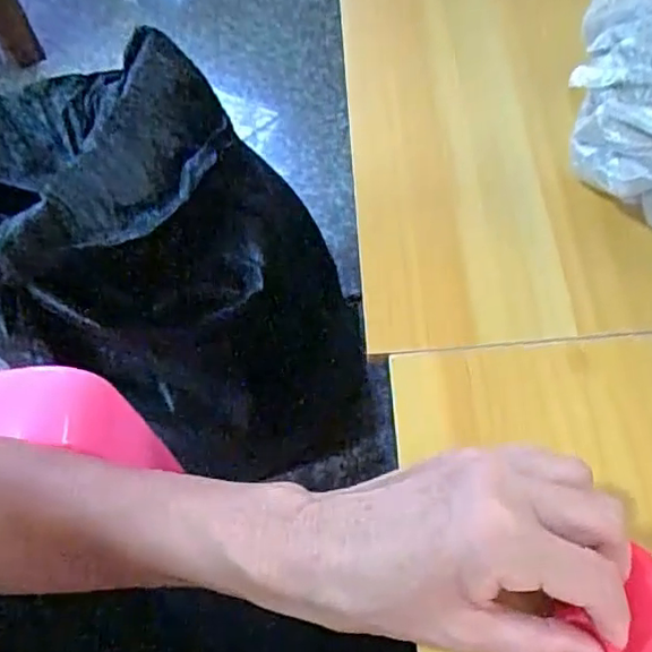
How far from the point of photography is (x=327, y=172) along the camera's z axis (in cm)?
118.2

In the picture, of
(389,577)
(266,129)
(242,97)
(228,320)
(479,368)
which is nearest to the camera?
(389,577)

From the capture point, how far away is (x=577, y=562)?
22.7 cm

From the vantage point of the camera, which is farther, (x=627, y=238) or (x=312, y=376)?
(x=312, y=376)

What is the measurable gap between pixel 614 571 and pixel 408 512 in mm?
76

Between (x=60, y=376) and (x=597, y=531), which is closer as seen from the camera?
(x=597, y=531)

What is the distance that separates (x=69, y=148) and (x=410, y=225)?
72.9 cm

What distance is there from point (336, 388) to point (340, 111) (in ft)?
2.48

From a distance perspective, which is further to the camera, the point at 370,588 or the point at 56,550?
the point at 56,550

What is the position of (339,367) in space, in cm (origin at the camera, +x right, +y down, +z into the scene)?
(1.4, 4.0, 66.6)

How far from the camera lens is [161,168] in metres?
0.59

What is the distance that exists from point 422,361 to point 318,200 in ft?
2.73

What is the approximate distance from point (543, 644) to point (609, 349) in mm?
150

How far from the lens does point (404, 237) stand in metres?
1.32

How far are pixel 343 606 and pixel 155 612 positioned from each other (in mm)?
158

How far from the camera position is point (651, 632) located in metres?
0.25

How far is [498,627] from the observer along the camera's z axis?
0.24 m

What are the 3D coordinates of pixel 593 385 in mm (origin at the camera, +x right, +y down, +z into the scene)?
(131, 29, 323)

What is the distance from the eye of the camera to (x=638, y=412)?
1.038 ft

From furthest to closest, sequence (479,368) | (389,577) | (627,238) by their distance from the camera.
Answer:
(627,238), (479,368), (389,577)

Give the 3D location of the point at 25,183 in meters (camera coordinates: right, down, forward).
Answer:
(-0.280, -0.133, 0.691)

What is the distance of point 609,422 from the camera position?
318mm

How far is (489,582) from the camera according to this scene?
0.23 metres
